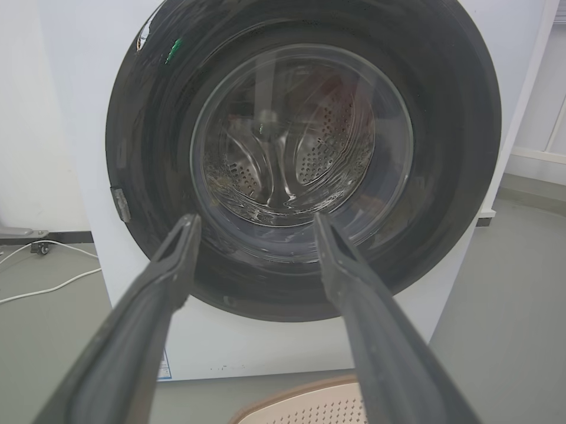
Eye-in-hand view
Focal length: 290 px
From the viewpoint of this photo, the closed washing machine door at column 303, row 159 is 0.448 metres away.
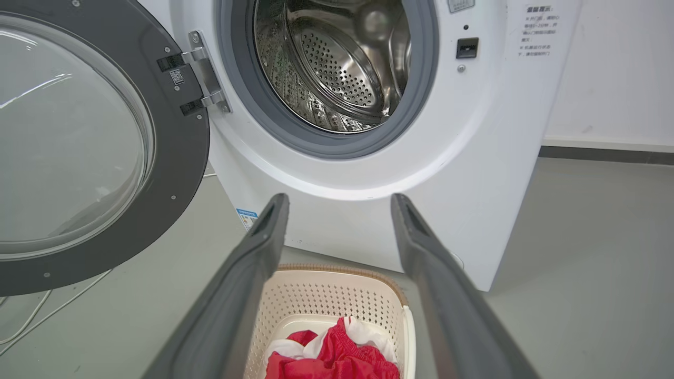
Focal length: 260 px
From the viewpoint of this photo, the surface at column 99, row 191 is 0.383 metres away.
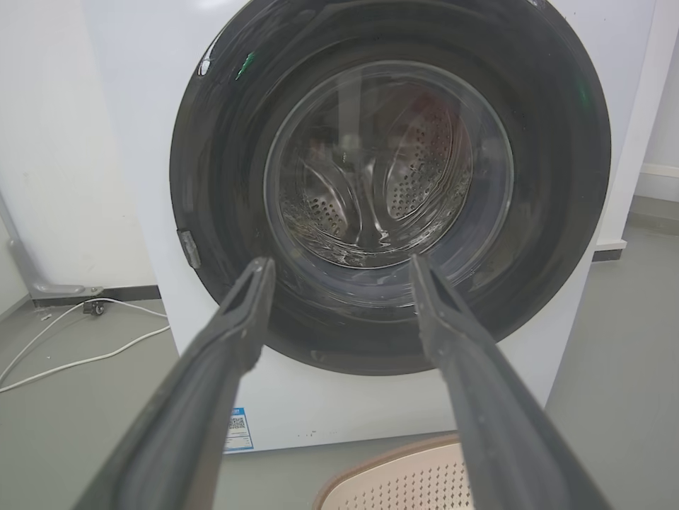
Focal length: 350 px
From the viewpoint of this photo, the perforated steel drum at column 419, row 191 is 0.475 metres away.
